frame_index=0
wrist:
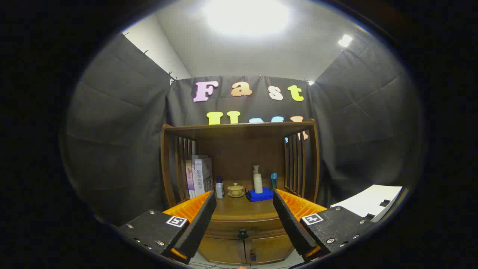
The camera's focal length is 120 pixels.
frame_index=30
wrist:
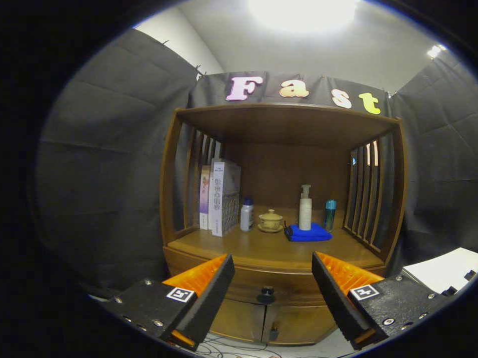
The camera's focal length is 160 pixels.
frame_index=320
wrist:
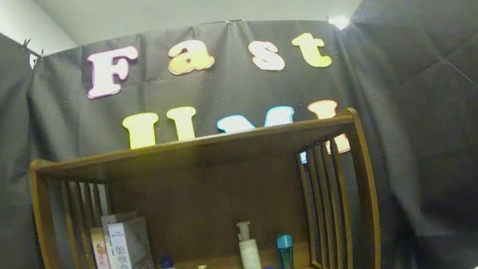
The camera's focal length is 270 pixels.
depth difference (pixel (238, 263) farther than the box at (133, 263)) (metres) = 0.195
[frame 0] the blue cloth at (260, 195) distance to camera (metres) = 0.537
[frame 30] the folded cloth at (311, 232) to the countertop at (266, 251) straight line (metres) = 0.174
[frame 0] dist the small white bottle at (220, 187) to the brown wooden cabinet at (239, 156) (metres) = 0.237
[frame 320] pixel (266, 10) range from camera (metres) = 2.646
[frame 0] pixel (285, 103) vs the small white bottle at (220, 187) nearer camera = small white bottle at (220, 187)
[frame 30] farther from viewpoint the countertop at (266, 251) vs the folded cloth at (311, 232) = folded cloth
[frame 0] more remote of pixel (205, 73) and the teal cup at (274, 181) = pixel (205, 73)
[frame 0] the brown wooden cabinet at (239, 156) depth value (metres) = 0.703
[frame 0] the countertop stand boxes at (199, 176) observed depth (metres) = 0.478
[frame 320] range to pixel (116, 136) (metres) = 1.085
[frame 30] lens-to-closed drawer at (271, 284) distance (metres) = 0.268
